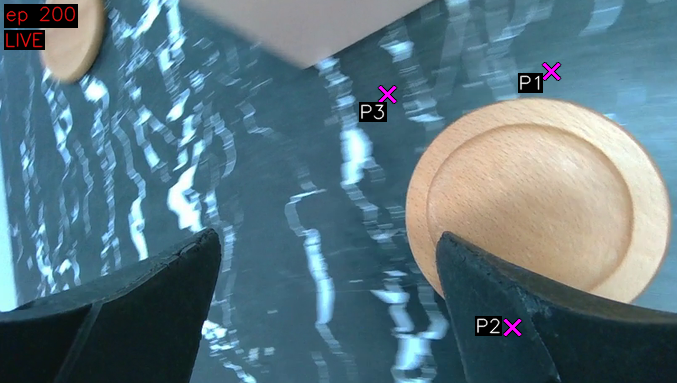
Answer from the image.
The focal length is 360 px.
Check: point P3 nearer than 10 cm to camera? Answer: no
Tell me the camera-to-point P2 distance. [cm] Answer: 8.8
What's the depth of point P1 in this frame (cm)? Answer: 14.1
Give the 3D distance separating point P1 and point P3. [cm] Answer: 6.7
